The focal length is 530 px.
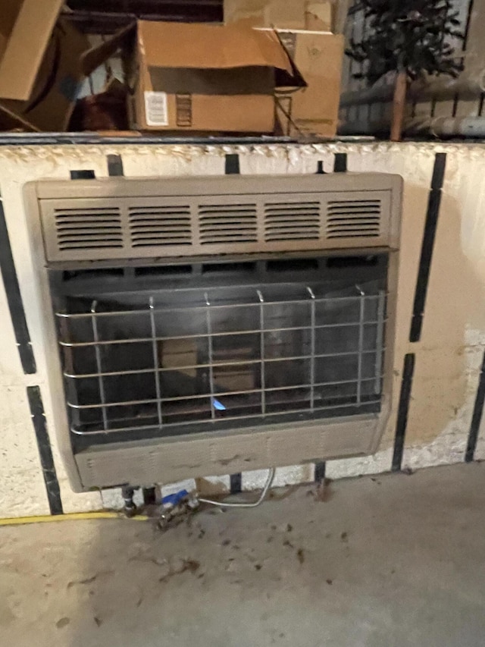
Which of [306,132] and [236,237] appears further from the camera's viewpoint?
[306,132]

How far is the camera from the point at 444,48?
1.59 m

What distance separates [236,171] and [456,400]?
91 cm

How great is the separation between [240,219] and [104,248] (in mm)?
277

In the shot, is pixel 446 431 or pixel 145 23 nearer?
pixel 145 23

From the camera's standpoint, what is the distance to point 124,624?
45.4 inches

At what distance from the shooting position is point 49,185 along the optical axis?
39.7 inches

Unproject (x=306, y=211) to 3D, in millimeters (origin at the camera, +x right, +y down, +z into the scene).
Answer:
(134, -235, 1113)

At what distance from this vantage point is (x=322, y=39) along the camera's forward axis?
131 cm

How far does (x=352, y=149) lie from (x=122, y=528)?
44.2 inches

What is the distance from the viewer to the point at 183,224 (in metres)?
1.06

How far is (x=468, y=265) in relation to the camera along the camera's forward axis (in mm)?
1396

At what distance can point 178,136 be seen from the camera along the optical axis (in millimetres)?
1227

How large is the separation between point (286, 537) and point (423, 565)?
0.34 meters

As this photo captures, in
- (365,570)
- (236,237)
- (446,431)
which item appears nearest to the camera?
(236,237)

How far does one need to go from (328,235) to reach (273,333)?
0.26m

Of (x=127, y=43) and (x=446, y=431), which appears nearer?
(x=127, y=43)

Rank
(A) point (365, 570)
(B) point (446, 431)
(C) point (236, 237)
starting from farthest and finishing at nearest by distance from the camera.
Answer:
(B) point (446, 431) > (A) point (365, 570) > (C) point (236, 237)

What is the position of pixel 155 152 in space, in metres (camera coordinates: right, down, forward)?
(-0.19, -0.38, 1.18)

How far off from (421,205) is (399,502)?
0.82 metres

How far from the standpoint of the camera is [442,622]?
3.79 ft

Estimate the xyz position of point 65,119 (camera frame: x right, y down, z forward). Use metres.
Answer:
(-0.45, -0.52, 1.35)

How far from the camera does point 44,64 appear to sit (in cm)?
129
